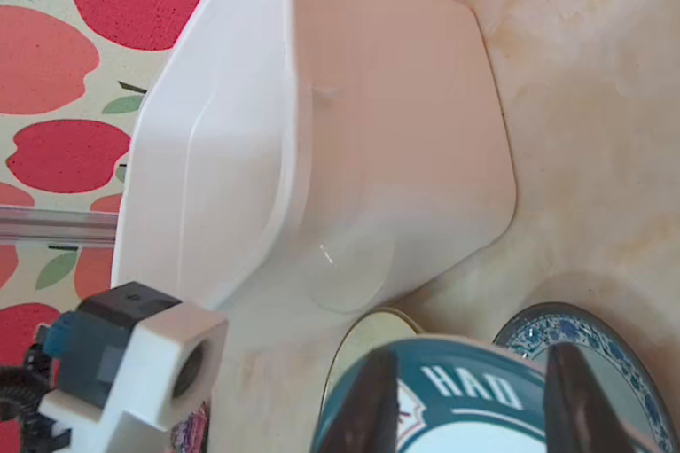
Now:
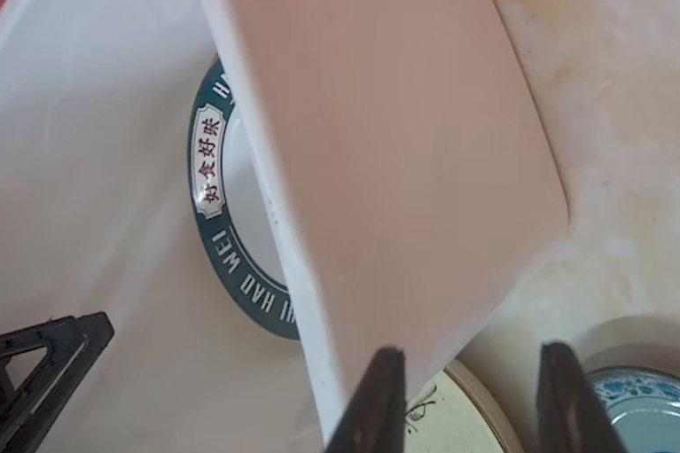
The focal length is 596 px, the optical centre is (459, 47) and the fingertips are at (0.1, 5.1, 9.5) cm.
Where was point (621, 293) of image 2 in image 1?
[547, 259]
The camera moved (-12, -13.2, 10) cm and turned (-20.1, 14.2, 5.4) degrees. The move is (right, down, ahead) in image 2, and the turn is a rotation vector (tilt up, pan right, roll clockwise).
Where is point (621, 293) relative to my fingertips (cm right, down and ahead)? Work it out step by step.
Match in image 1: (547, 259)
Lens distortion: small
Corrected for the turn = (547, 259) rotated by (20.1, -14.2, -5.4) degrees = (405, 38)
Disparity in y = 38 - 293 = -255 px
Pixels from centre = 38 - 47 = -9 px
Depth = (focal length * move down - pixels from centre * move ahead) / disparity = (596 * (-13.2) - (-9) * 10) / (-255) = (-7867.2 - (-90)) / (-255) = -7777.2 / (-255) = 30.5 cm
Right of the camera ≈ 8.3 cm
Down from the camera ≈ 11.8 cm
From the fingertips = (right, down, depth) - fingertips = (8.3, 11.8, 30.5) - (0.1, 5.1, 9.5) = (8.2, 6.7, 21.0) cm
Would the fingertips close on that exact spot? no
